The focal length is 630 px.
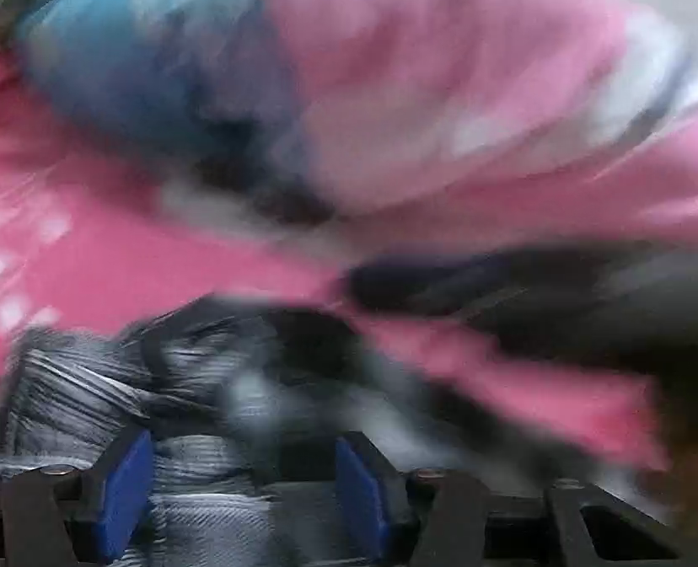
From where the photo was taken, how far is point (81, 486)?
0.318 feet

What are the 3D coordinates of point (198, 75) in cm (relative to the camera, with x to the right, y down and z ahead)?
(-8.9, -12.9, 36.6)

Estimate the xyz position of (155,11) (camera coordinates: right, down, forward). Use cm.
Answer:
(-10.7, -15.8, 32.9)

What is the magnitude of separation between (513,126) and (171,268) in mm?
239

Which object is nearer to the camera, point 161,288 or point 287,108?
point 161,288

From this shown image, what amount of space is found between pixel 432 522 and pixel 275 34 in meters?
0.325

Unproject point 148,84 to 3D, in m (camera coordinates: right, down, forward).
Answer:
(-0.120, -0.124, 0.362)

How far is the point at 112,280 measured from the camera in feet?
1.008

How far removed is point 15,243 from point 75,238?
0.132 ft

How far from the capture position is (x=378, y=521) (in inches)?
3.87

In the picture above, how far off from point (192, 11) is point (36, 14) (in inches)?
9.79

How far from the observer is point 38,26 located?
439mm

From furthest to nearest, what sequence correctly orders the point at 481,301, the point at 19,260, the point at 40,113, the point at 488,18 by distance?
the point at 40,113
the point at 488,18
the point at 19,260
the point at 481,301

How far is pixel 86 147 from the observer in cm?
43.9

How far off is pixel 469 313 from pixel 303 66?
241 mm

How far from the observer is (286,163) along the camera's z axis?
447 mm

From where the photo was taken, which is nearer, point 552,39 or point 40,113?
point 552,39

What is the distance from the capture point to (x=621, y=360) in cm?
15.9

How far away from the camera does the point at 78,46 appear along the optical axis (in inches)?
14.22

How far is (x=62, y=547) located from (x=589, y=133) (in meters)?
0.435

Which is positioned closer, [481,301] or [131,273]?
[481,301]

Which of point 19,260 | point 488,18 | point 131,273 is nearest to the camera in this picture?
point 19,260

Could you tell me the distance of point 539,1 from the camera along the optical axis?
1.294ft
